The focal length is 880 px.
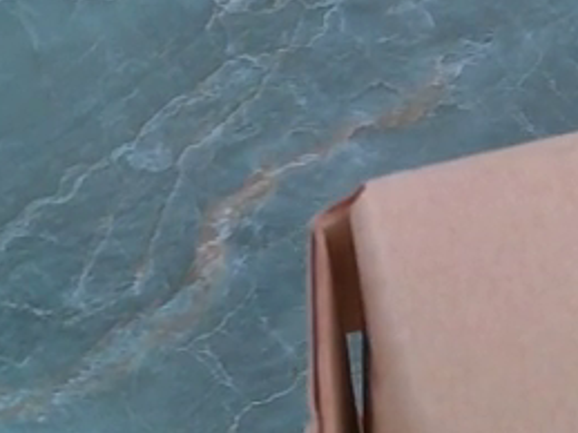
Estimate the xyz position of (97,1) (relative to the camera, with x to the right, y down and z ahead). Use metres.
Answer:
(-0.048, -0.054, 0.226)

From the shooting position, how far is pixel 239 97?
222mm

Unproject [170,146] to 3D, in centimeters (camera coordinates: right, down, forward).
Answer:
(-2.8, -1.7, 21.6)

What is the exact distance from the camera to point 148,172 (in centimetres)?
21.4

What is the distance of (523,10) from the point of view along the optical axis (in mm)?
240

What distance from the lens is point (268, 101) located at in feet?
0.731

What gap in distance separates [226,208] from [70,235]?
36 mm

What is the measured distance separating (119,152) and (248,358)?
5.8cm

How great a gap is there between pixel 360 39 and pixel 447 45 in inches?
0.94

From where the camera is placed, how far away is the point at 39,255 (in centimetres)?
20.5

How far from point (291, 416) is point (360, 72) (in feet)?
0.293

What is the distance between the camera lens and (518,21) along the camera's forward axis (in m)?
0.238

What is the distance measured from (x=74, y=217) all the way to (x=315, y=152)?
59 mm

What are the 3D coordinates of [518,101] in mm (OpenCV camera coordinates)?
(62, -31, 231)

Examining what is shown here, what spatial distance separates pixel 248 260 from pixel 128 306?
0.029 meters

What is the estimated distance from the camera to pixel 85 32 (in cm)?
22.3

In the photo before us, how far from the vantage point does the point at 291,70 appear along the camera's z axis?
0.742 ft

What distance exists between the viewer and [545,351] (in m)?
0.054
